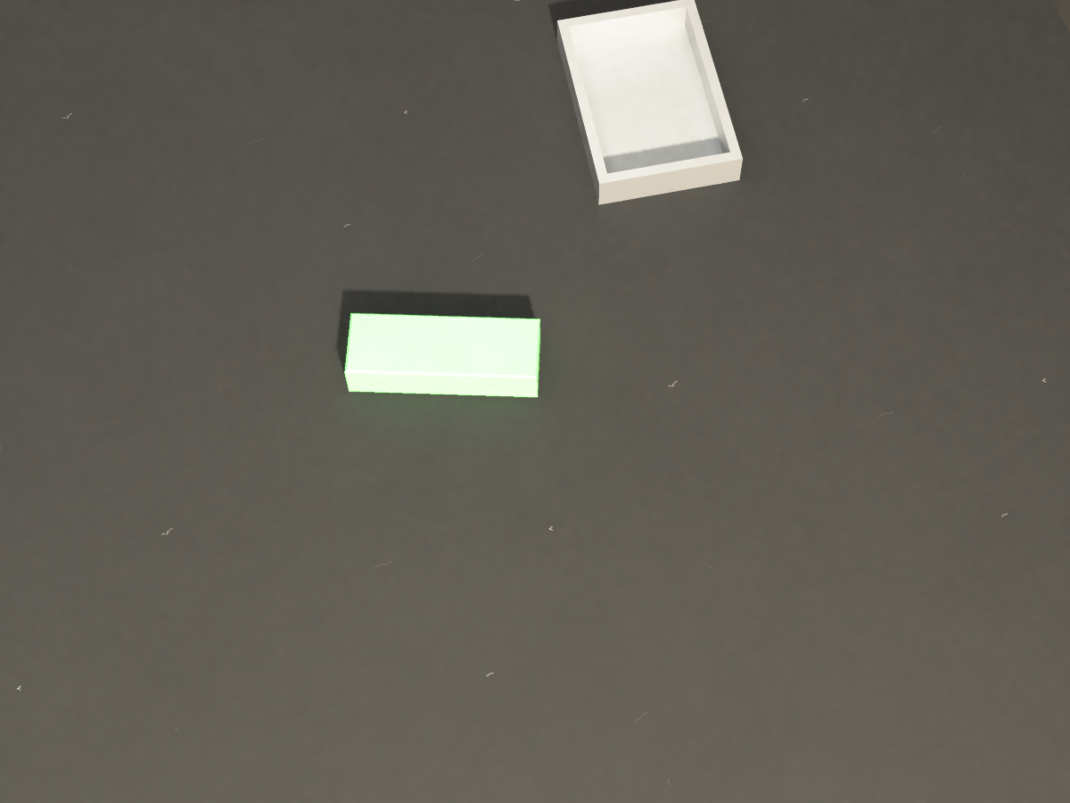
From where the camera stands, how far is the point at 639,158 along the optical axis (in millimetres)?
800

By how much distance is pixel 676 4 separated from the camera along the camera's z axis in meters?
0.822

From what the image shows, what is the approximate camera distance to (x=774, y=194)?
0.793m

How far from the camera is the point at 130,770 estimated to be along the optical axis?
67.8cm

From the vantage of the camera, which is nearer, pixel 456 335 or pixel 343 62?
pixel 456 335

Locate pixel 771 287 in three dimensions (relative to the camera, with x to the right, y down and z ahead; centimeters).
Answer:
(10.4, -5.0, 77.1)

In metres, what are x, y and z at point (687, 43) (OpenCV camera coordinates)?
(0.072, -0.169, 0.829)

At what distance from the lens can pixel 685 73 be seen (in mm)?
821

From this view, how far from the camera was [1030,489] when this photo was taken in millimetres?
725

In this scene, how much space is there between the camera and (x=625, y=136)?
0.805 meters

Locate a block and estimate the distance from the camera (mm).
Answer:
[443, 354], 737 mm

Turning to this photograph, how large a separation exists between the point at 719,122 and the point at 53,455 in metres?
0.327

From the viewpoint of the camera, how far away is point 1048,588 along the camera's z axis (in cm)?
70.5

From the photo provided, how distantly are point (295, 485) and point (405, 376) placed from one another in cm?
6.4

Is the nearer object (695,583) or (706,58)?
(695,583)

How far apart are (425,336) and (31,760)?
0.758ft

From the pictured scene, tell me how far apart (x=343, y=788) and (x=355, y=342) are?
18.6 cm

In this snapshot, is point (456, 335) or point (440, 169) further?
point (440, 169)
